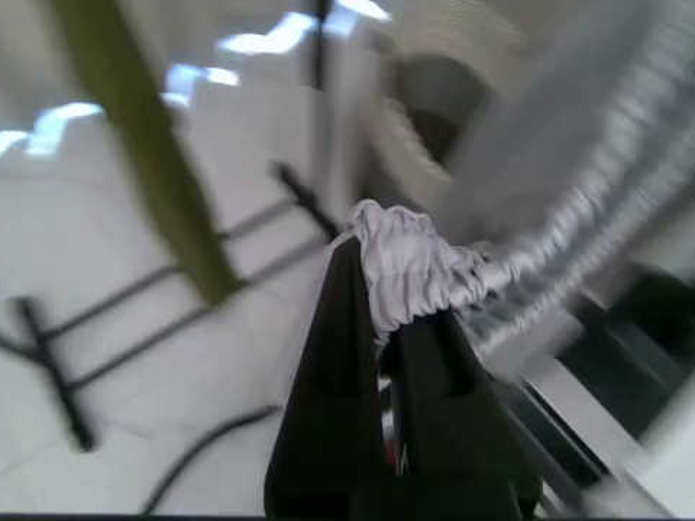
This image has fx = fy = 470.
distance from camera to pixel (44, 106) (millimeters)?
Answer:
I'd say 1264 millimeters.
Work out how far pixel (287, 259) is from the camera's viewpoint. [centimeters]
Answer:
Estimated at 116.9 centimeters.
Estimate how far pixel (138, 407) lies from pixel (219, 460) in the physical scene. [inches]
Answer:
Roughly 8.4 inches.
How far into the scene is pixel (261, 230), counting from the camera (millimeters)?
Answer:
The depth is 1201 millimeters.
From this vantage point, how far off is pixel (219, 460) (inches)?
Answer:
About 37.3 inches from the camera.
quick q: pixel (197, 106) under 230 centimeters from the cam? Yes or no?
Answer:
Yes
